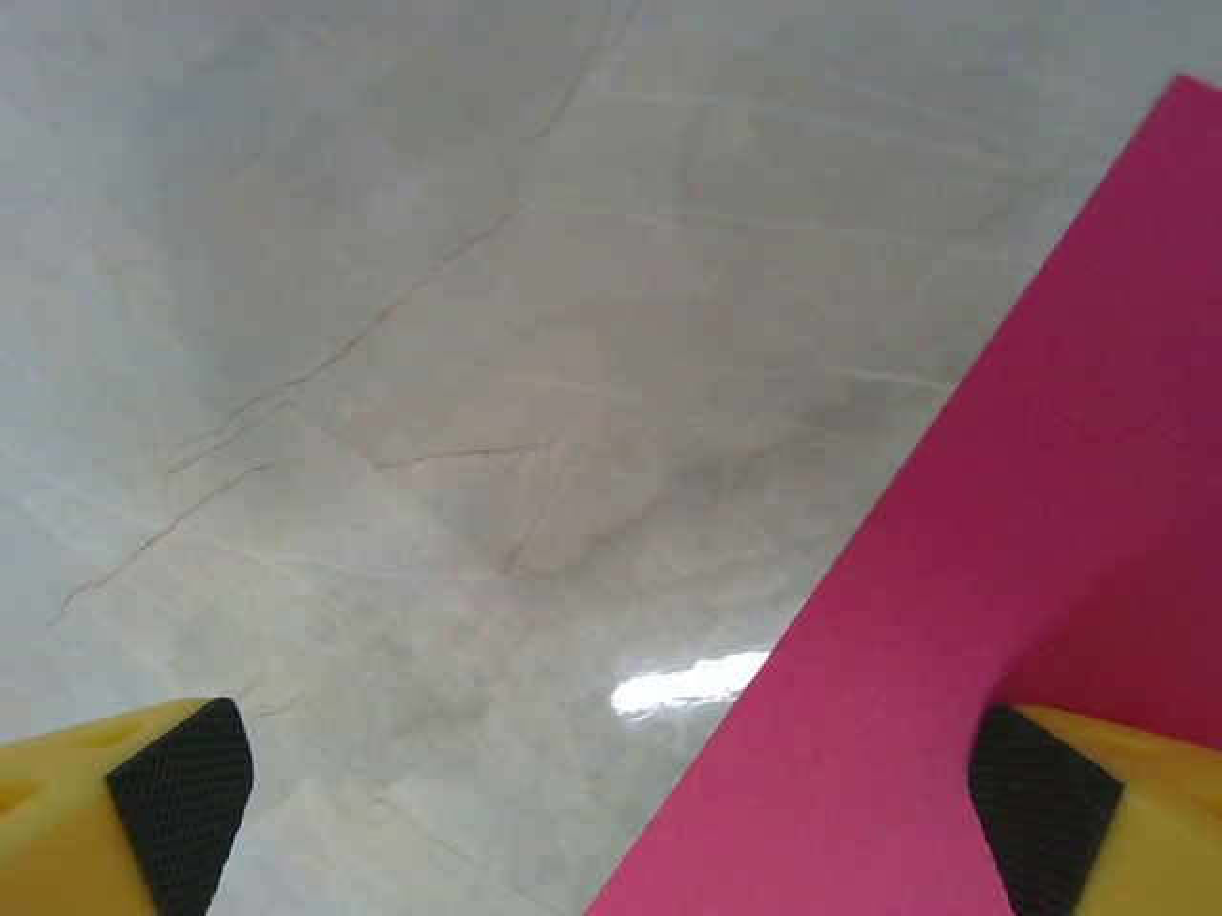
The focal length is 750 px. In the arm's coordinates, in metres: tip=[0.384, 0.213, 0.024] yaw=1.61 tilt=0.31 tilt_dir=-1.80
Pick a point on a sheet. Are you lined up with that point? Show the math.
Sheet: pixel (1030, 573)
Going straight down, the gripper lands at: (642, 675)
Gap right in the picture ~ 0.045 m
Gap up in the picture ~ 0.023 m
Picture right, in the arm's axes = (cos(yaw), sin(yaw)) = (cos(1.61), sin(1.61)) = (-0.039, 0.999)
Picture up, in the arm's axes = (-sin(yaw), cos(yaw)) = (-0.999, -0.039)
Move = gap right * picture right + gap up * picture up = 0.045 * (-0.039, 0.999) + 0.023 * (-0.999, -0.039) = (-0.025, 0.044) m
New position = tip + move = (0.384, 0.213) + (-0.025, 0.044) = (0.359, 0.257) m
Distance to move = sqrt((-0.025)**2 + 0.044**2) = 0.051 m
Lined up (within 0.02 m)? 0.051 >= 0.02, so no
